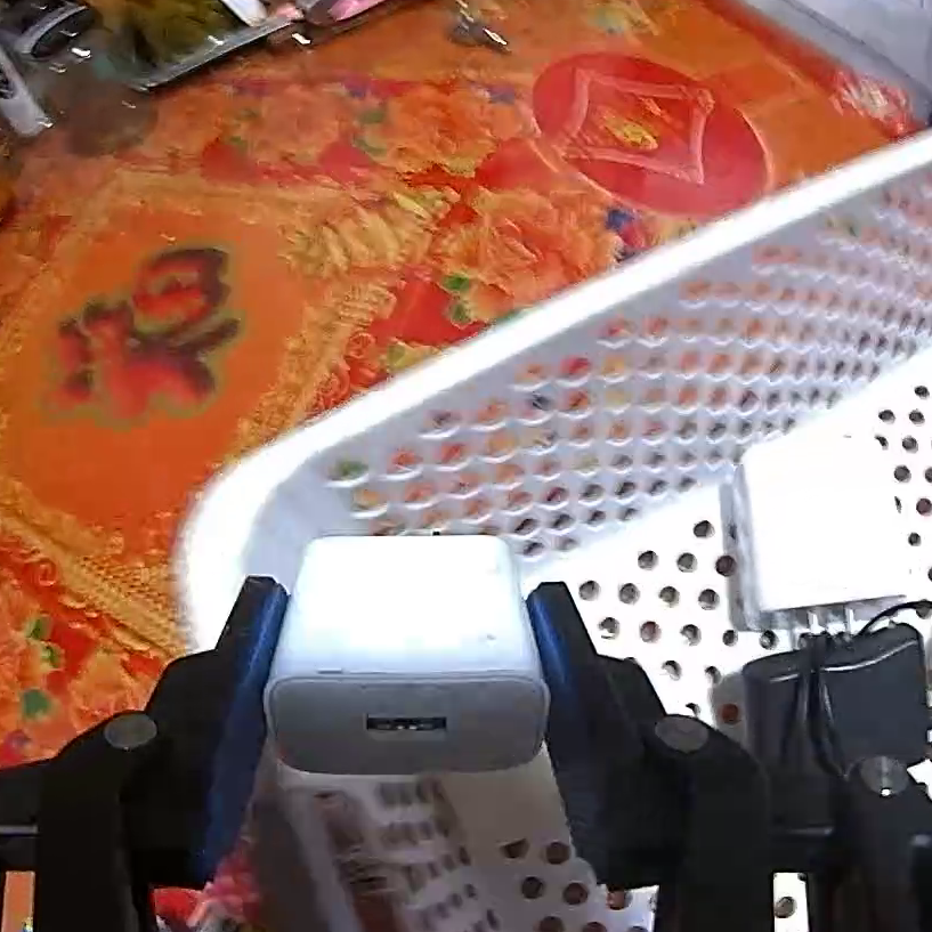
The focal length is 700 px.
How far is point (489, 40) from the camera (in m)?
0.436
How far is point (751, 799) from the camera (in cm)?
6.0
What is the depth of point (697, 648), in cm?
21.0
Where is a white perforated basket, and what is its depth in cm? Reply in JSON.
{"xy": [651, 292], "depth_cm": 15.2}
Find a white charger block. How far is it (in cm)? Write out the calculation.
Pixel: (406, 651)
Edges: (273, 658), (538, 655)
Apparent size = sqrt((538 - 273)^2 + (658 - 655)^2) = 265 px
Real size: about 3.8 cm
Distance from the camera = focal length * real size / apparent size = 700 * 3.8 / 265 = 10.0 cm
